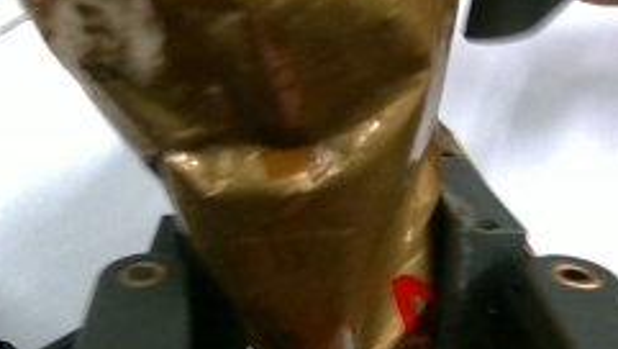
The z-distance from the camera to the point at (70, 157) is 17 cm.
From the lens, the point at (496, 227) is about 8 cm away.
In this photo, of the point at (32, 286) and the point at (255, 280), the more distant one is the point at (32, 286).
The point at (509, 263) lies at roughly 8 cm from the camera.
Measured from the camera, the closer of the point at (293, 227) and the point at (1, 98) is the point at (293, 227).
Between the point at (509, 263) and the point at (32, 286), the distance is 12 cm.
